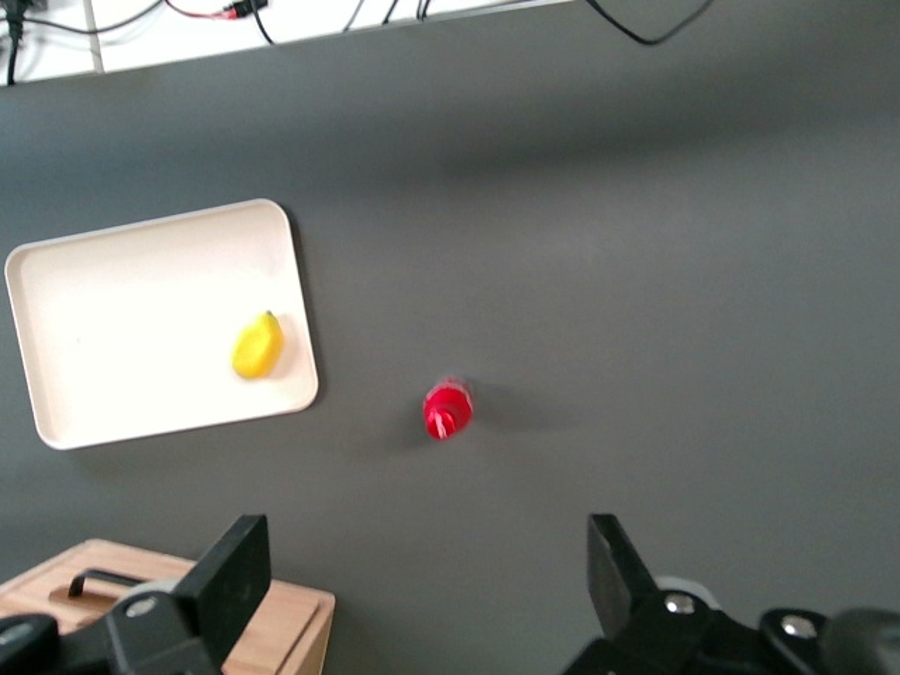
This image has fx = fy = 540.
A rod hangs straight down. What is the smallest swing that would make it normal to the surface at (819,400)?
0 degrees

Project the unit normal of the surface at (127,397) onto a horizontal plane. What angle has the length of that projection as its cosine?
90 degrees

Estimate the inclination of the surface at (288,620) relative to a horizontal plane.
87 degrees

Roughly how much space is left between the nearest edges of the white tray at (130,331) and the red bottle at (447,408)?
15 cm

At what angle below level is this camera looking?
87 degrees

